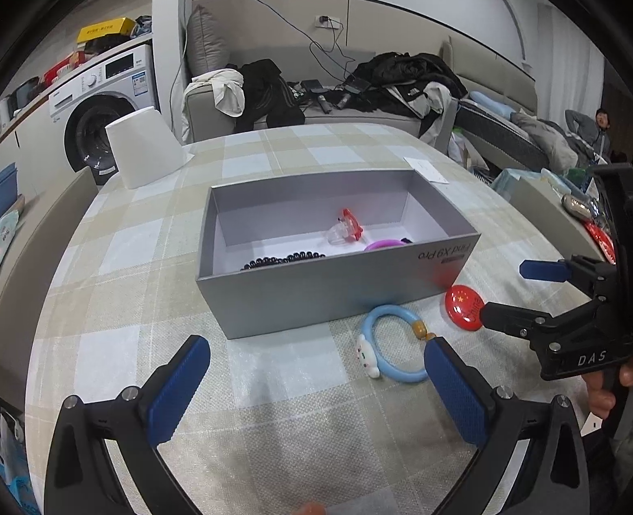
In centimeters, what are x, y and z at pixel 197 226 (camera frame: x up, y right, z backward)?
(3.4, -12.6, -24.5)

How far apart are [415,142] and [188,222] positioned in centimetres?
47.1

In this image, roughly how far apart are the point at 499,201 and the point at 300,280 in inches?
14.88

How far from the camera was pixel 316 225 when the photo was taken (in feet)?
0.766

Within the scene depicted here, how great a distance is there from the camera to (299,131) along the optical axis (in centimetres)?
47.7

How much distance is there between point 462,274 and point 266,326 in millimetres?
179

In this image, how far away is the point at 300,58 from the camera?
116.6cm

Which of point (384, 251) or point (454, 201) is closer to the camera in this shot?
point (384, 251)

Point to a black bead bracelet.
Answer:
(283,260)

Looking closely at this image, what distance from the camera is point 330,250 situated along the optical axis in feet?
0.725

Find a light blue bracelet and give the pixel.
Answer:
[392, 346]

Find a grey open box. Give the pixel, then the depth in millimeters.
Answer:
(315, 293), 144 millimeters

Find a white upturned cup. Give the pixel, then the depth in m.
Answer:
[142, 152], 0.294 m

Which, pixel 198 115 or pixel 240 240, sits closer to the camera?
pixel 240 240

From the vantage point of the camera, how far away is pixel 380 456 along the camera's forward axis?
104 mm

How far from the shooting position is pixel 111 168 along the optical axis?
82.8cm

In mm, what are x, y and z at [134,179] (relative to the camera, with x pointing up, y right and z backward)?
(129, -290, -311)

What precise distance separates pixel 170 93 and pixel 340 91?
31.53 inches

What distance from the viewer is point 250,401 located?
128 millimetres

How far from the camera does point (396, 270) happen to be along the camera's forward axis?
0.149 meters

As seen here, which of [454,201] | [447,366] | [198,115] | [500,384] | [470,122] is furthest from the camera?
[470,122]

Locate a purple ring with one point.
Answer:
[382, 244]

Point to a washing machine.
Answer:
(99, 113)
